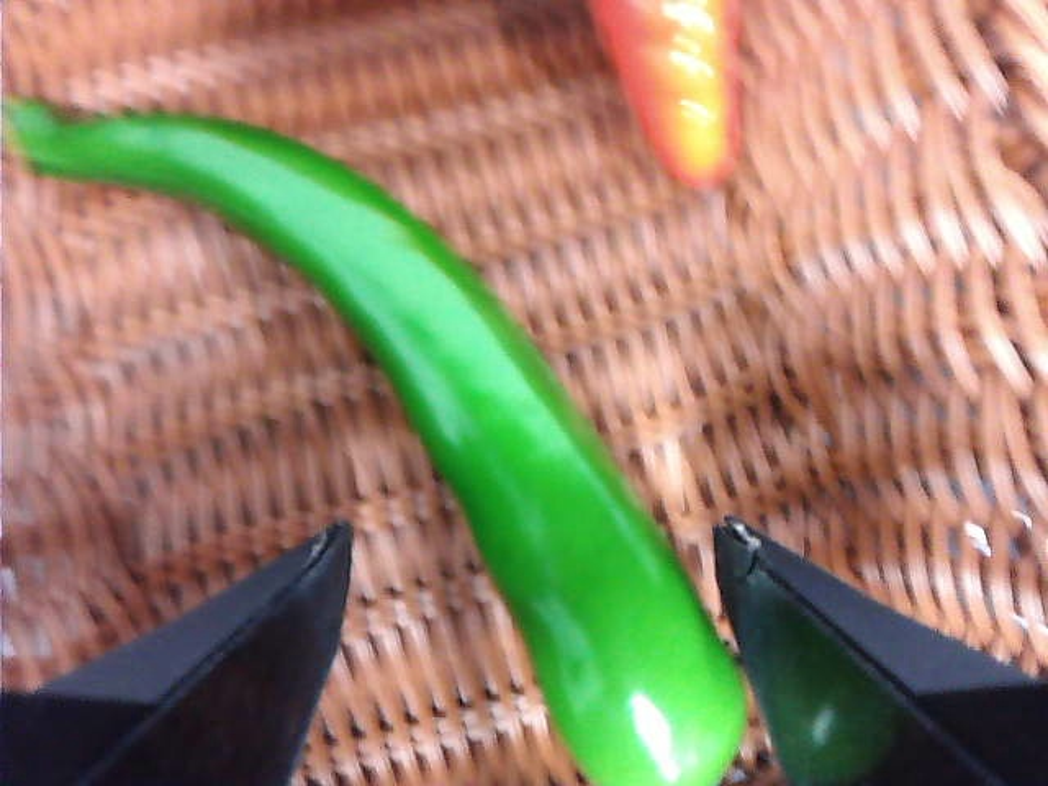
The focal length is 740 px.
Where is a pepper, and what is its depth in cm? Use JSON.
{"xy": [493, 411], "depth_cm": 11.6}
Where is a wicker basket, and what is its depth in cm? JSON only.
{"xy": [852, 328], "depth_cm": 13.0}
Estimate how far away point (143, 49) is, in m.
0.142
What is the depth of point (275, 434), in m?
0.141
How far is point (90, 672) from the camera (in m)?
0.066
